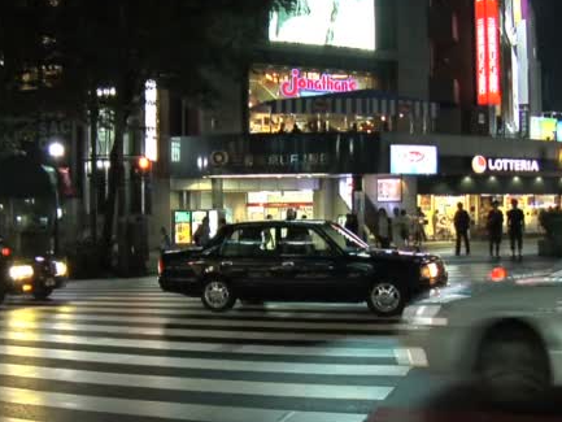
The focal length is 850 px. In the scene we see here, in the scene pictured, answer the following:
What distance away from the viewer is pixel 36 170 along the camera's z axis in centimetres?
2600

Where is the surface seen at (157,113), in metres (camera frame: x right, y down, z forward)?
(-5.35, -4.22, 36.94)

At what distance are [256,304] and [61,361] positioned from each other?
18.9 ft

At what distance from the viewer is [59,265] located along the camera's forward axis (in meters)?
18.2

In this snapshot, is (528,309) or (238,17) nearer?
(528,309)

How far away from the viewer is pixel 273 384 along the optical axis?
8.55 metres

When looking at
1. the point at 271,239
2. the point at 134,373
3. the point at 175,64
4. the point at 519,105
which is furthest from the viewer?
the point at 519,105

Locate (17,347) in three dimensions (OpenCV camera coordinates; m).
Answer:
(-3.52, 1.82, 11.36)

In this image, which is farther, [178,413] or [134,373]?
[134,373]

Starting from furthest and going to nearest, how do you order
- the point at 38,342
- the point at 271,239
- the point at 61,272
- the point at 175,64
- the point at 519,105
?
the point at 519,105
the point at 175,64
the point at 61,272
the point at 271,239
the point at 38,342

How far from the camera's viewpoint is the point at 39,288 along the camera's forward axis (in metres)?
17.5

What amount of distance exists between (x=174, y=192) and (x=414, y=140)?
1094 centimetres

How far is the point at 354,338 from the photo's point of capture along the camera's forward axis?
11.4 metres

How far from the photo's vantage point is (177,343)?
1135 cm

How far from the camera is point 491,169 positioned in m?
40.7

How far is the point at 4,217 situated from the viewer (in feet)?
116

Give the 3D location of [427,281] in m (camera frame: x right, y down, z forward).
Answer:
(2.26, 1.08, 13.25)

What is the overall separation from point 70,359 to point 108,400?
2.57 m

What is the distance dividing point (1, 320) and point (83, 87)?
32.9ft

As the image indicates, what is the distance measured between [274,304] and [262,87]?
85.3 feet

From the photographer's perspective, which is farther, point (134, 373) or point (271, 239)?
point (271, 239)

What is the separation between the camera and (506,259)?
2589 centimetres

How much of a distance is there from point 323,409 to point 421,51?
122 ft
